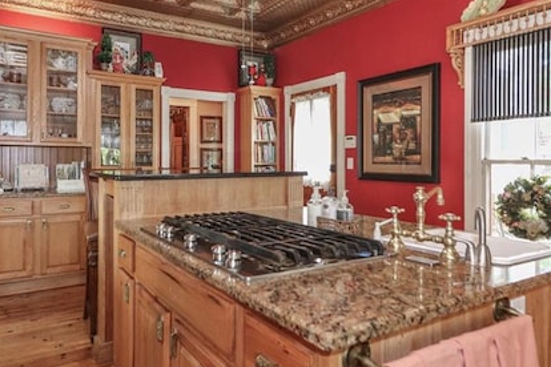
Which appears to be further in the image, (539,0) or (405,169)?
(405,169)

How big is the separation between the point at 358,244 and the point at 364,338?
1.85 ft

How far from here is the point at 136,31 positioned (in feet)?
15.0

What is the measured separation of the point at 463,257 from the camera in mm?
1363

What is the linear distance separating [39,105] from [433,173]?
3.65 metres

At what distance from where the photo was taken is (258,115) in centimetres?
526

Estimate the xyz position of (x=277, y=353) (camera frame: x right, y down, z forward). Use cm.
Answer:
(0, 38, 96)

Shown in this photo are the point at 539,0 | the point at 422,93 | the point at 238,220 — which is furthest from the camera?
the point at 422,93

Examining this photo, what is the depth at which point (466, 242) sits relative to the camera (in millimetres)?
1271

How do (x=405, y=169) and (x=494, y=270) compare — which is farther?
(x=405, y=169)

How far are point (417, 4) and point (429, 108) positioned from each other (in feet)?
3.11

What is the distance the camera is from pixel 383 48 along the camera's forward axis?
159 inches

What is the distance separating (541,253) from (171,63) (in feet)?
14.3

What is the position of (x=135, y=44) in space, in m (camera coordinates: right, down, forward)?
(-1.65, -1.63, 4.58)

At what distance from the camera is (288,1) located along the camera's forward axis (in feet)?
14.7

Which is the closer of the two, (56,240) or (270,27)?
(56,240)

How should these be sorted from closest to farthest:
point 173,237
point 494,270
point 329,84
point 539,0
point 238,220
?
point 494,270 → point 173,237 → point 238,220 → point 539,0 → point 329,84

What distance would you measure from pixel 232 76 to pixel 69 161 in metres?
2.32

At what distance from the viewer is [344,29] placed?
14.6 ft

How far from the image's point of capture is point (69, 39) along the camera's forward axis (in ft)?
12.5

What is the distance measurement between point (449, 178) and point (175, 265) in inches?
109

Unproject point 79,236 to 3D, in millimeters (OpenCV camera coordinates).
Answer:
(-1907, 506, 3861)

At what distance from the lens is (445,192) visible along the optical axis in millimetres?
3574
